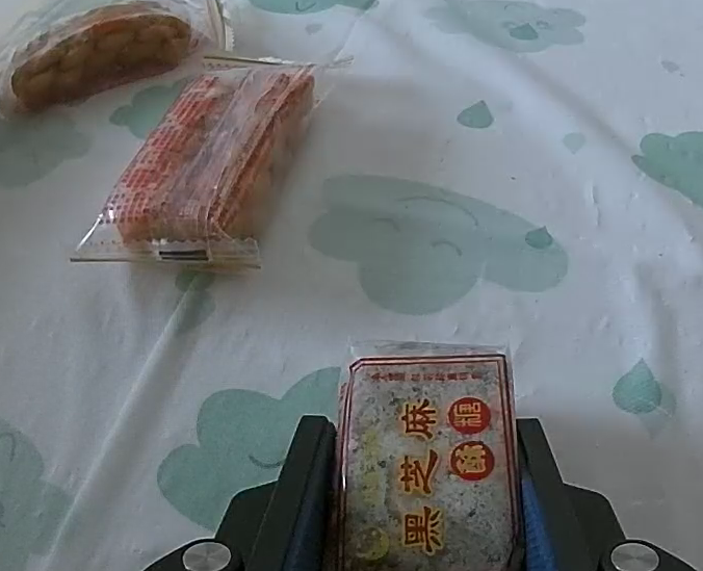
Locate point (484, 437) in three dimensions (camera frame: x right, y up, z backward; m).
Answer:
(0.021, -0.024, -0.098)

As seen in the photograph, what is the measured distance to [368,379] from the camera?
108 mm

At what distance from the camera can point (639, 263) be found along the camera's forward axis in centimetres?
13.3

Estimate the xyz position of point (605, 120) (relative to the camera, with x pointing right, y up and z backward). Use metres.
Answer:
(0.071, 0.046, -0.165)

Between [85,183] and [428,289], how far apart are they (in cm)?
9.8

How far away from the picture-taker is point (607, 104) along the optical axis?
0.170 meters

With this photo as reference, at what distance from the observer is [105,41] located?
0.626 feet

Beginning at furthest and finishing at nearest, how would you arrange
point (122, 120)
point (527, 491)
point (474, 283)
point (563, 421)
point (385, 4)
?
point (385, 4) → point (122, 120) → point (474, 283) → point (563, 421) → point (527, 491)

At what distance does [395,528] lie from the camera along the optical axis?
9.2cm

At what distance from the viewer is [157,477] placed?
0.361 ft

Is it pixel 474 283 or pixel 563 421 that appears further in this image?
pixel 474 283

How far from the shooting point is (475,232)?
5.56 inches

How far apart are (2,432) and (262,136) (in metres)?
0.089

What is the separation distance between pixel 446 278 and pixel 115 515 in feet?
0.268

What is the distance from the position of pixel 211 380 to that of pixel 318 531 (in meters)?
0.043

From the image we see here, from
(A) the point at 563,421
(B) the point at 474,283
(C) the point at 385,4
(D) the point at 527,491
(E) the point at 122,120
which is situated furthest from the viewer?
(C) the point at 385,4

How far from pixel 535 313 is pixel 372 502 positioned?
0.054 metres

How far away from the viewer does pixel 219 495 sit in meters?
0.107

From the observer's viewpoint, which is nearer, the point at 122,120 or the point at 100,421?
the point at 100,421

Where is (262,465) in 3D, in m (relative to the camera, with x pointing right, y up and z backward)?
(-0.016, -0.032, -0.111)

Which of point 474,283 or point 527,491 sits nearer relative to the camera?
point 527,491

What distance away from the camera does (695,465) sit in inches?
4.02
